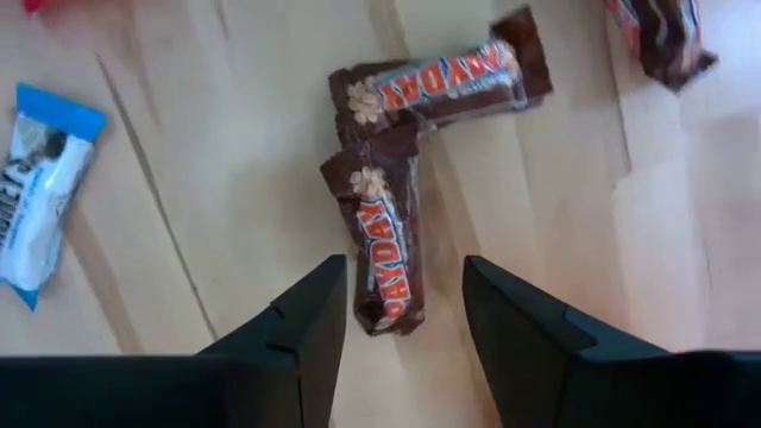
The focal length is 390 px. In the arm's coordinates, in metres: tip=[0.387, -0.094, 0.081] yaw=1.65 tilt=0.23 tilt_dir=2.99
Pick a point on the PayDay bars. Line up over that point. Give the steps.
PayDay bars: at (387, 243)
Going straight down, the gripper lands at: (398, 240)
Gap right in the image: about -0.004 m
Gap up in the image: about -0.002 m
Image right, in the arm's axes = (cos(yaw), sin(yaw)) = (cos(1.65), sin(1.65)) = (-0.079, 0.997)
Image up, in the arm's axes = (-sin(yaw), cos(yaw)) = (-0.997, -0.079)
Move = gap right * image right + gap up * image up = -0.004 * (-0.079, 0.997) + (-0.002) * (-0.997, -0.079) = (0.002, -0.004) m
Goal = tip + move = (0.387, -0.094) + (0.002, -0.004) = (0.389, -0.098) m
Distance to move = sqrt(0.002^2 + (-0.004)^2) = 0.004 m
Lined up before moving (within 0.02 m)? 0.004 < 0.02, so yes
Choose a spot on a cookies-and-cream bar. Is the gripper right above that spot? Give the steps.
Cookies-and-cream bar: at (33, 195)
Going straight down, the gripper lands at: (398, 240)
Gap right in the image: about -0.151 m
Gap up in the image: about 0.017 m
Image right, in the arm's axes = (cos(yaw), sin(yaw)) = (cos(1.65), sin(1.65)) = (-0.079, 0.997)
Image up, in the arm's axes = (-sin(yaw), cos(yaw)) = (-0.997, -0.079)
Move = gap right * image right + gap up * image up = -0.151 * (-0.079, 0.997) + 0.017 * (-0.997, -0.079) = (-0.005, -0.152) m
Goal = tip + move = (0.387, -0.094) + (-0.005, -0.152) = (0.382, -0.246) m
Distance to move = sqrt((-0.005)^2 + (-0.152)^2) = 0.152 m
Lined up (within 0.02 m)? 0.152 >= 0.02, so no
